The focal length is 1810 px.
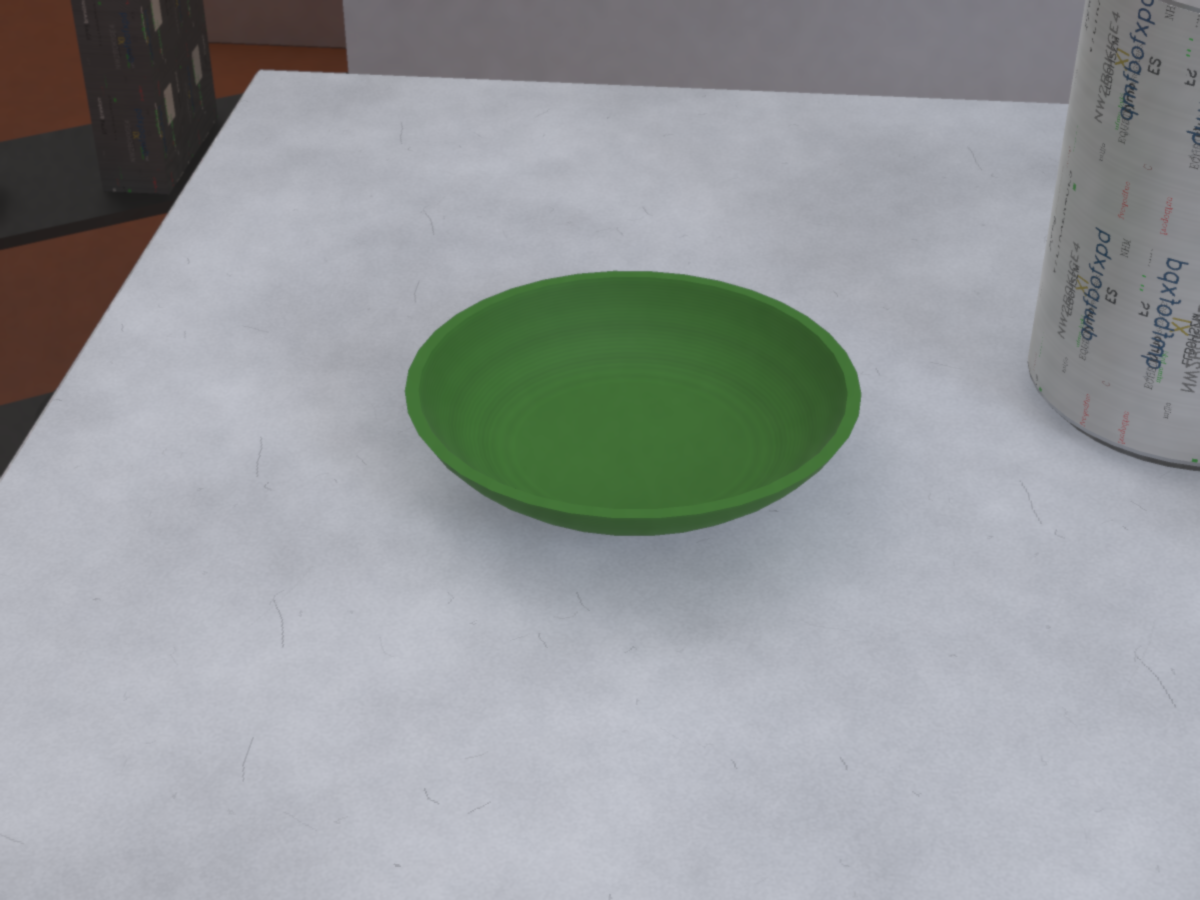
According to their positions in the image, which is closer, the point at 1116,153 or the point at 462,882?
the point at 462,882

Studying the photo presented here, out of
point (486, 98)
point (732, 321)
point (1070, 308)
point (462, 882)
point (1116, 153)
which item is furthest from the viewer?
point (486, 98)

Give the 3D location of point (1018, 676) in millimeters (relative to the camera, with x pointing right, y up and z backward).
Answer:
(81, -44, -350)

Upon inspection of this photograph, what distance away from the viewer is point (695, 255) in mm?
487

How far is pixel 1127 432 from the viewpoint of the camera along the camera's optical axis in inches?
15.86

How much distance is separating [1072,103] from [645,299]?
0.108 meters

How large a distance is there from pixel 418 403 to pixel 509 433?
28 mm

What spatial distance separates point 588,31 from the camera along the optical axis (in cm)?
74.5

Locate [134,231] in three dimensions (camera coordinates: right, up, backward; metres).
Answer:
(-0.577, 0.271, -2.248)

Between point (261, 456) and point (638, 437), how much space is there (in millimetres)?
85

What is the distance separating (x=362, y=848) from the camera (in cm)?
31.3

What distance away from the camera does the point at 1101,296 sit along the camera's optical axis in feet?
1.290

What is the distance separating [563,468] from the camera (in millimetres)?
399

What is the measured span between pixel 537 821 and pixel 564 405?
0.126 metres

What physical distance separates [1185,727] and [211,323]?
25.3 centimetres

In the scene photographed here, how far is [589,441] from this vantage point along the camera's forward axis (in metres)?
0.408

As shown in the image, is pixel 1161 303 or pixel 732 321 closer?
pixel 1161 303

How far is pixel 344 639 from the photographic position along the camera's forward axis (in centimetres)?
35.8

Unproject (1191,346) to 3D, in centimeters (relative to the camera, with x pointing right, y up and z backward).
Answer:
(12.5, 2.2, -38.5)

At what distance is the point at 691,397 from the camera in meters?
0.422

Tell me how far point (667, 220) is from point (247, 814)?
9.38 inches

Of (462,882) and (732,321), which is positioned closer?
(462,882)

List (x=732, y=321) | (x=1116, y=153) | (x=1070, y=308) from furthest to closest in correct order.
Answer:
(x=732, y=321) > (x=1070, y=308) > (x=1116, y=153)
